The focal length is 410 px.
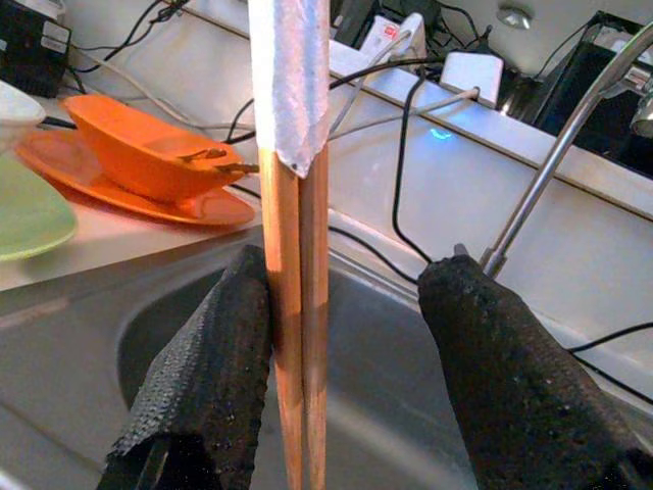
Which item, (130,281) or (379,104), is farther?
(379,104)

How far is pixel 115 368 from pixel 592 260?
525 millimetres

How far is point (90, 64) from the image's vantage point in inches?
24.39

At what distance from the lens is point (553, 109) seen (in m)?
0.555

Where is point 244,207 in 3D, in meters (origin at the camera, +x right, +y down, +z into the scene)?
(-0.091, -0.037, 0.458)

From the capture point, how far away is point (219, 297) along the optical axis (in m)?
0.078

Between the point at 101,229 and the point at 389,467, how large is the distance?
0.377 m

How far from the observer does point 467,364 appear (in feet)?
0.256

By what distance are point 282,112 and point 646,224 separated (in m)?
0.562

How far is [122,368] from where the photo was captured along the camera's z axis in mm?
201

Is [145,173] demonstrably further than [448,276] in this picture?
Yes

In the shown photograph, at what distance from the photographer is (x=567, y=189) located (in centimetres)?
49.2

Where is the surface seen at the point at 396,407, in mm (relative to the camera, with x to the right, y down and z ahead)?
(82, 194, 476)

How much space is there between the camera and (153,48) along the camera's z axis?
599 mm

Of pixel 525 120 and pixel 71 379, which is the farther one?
pixel 525 120

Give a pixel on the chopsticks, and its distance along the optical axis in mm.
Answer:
(297, 256), 82 mm

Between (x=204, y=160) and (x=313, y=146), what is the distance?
32.9cm

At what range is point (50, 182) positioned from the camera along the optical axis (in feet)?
1.086
